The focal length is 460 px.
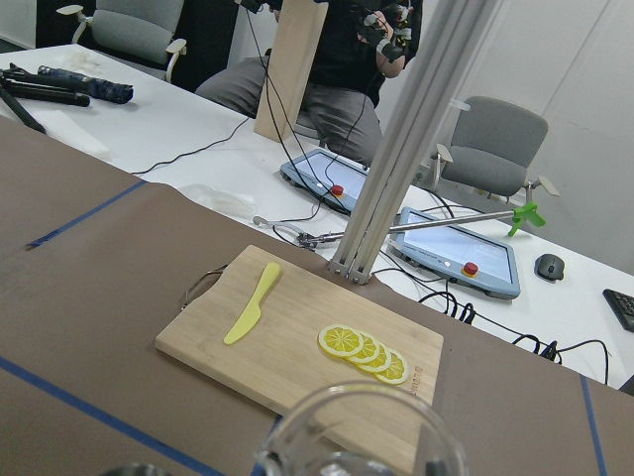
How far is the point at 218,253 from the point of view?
0.71 m

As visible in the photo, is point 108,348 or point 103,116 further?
point 103,116

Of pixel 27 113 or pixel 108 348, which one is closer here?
pixel 108 348

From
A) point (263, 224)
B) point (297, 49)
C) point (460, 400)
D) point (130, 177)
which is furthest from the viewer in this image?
point (297, 49)

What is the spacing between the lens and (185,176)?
107.5 centimetres

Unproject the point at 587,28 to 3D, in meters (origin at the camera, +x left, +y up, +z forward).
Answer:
(-1.240, 0.957, 2.095)

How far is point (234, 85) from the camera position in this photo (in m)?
1.53

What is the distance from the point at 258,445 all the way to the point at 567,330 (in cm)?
79.9

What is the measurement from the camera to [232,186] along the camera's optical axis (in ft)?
3.59

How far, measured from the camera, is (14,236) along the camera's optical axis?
24.54 inches

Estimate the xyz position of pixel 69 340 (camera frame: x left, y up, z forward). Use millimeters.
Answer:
(281, -118, 518)

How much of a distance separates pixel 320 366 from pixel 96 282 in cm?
31.1

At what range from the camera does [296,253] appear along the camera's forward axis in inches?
30.01

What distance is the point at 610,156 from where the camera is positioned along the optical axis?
7.579 feet

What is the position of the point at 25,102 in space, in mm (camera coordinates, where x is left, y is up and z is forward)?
(715, 327, 1115)

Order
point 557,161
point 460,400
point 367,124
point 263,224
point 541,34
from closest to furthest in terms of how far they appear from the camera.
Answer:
point 460,400
point 263,224
point 367,124
point 541,34
point 557,161

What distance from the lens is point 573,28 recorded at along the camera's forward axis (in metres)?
2.11

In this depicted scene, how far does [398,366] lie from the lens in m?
0.60

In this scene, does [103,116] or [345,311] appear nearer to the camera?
[345,311]

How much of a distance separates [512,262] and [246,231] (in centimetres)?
68.8

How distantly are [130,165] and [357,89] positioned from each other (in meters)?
0.91

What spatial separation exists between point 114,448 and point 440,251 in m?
0.81

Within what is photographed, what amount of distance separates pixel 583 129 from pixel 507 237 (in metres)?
1.39
